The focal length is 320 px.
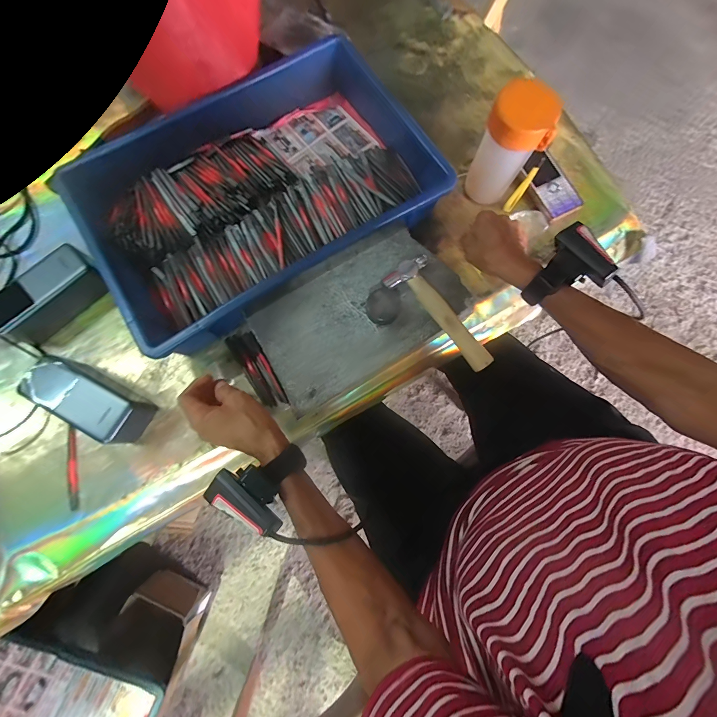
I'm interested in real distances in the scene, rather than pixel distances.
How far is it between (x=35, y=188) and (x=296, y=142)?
388 mm

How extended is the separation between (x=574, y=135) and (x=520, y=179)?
0.371 ft

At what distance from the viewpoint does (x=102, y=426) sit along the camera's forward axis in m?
0.354

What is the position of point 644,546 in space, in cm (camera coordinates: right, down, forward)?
(17.0, 11.1, 19.1)

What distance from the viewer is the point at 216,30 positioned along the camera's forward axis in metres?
0.384

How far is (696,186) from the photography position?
1.085 meters

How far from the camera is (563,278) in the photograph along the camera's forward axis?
0.345 metres

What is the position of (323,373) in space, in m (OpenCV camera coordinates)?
(-0.040, 0.017, 0.364)

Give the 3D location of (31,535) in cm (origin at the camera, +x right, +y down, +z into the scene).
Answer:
(-38.3, 20.7, 37.6)

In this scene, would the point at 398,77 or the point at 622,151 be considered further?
the point at 622,151

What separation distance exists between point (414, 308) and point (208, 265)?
0.887ft

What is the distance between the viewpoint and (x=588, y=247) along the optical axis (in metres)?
0.330

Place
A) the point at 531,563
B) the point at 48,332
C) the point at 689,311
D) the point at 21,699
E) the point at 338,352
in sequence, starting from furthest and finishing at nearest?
the point at 689,311 → the point at 21,699 → the point at 48,332 → the point at 338,352 → the point at 531,563

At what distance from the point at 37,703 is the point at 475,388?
3.359 ft

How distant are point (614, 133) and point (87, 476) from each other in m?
1.694

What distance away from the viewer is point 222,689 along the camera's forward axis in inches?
30.66

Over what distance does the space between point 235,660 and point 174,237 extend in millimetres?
978

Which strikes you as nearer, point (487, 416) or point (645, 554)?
point (645, 554)

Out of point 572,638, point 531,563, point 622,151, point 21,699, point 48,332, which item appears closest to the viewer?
point 572,638

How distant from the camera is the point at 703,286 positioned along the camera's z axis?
3.315 ft

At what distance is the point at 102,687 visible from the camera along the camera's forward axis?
660 mm

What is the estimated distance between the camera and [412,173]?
45.4 cm

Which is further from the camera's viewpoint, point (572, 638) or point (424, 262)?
point (424, 262)
